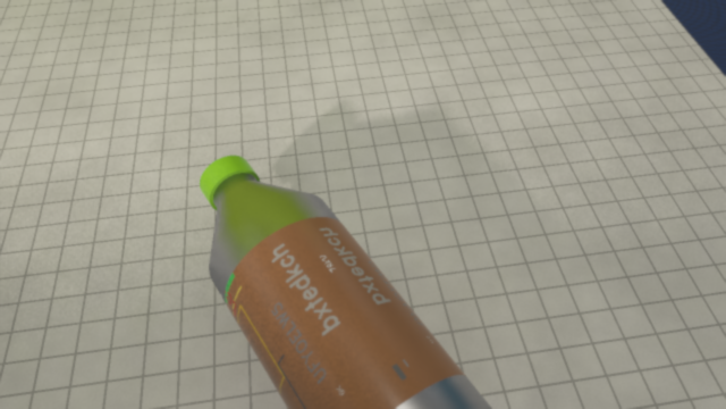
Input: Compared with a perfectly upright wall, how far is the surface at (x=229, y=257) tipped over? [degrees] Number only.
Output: 43
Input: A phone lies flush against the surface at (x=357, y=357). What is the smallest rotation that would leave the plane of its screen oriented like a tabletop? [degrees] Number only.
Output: 10
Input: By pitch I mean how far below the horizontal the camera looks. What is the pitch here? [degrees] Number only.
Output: 51
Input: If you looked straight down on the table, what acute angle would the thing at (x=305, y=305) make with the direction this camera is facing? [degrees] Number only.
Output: 34
